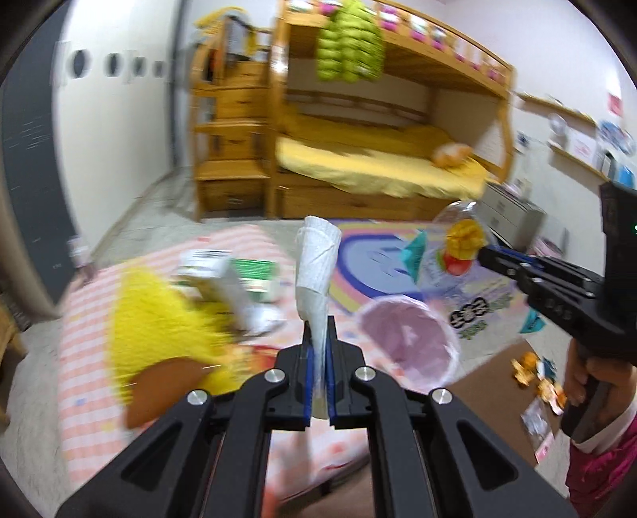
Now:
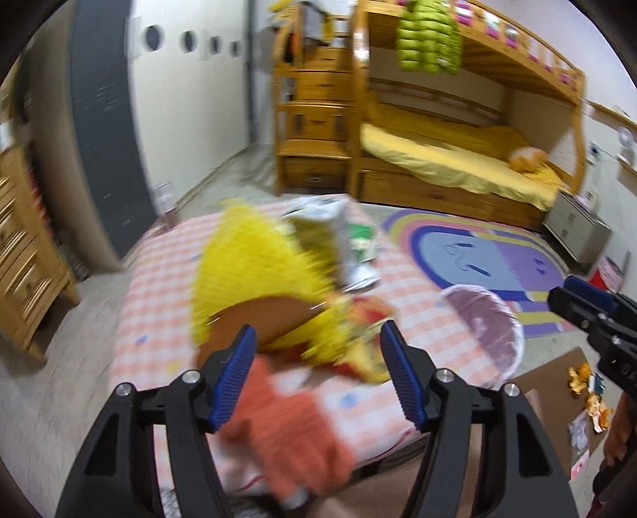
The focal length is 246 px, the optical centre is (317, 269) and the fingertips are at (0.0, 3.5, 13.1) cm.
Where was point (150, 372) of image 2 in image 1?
[93, 432]
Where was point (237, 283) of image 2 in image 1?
[144, 348]
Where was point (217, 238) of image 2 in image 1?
[120, 304]
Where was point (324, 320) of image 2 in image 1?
[221, 375]
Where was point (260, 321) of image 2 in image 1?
[168, 382]
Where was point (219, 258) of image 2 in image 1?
[124, 324]
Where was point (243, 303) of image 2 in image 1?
[152, 366]
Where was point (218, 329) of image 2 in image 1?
[138, 391]
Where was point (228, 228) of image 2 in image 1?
[127, 293]
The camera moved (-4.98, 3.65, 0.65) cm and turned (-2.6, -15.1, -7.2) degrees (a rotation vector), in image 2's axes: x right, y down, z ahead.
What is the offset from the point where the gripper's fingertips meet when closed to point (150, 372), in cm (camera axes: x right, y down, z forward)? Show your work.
Same point in image 1: (93, 432)
Lens distortion: too large to triangulate
Depth by eye ~ 20.9 cm
Right of the camera ~ -18.7 cm
Down from the camera ~ 11.5 cm
From the fingertips = (right, down, depth) - fingertips = (-18.7, 11.5, 20.9) - (0.0, 3.5, 13.1) = (-18.7, 8.0, 7.8) cm
Between the fingers? no
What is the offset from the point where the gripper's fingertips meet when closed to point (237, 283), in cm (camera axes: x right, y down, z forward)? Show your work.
Same point in image 1: (144, 348)
Lens distortion: too large to triangulate
Depth by eye ~ 23.0 cm
Right of the camera ~ -7.8 cm
Down from the camera ~ 1.4 cm
From the fingertips = (right, down, depth) - fingertips = (-7.8, 1.4, 23.0) - (0.0, 3.5, 13.1) = (-7.8, -2.1, 9.9) cm
Between the fingers? no
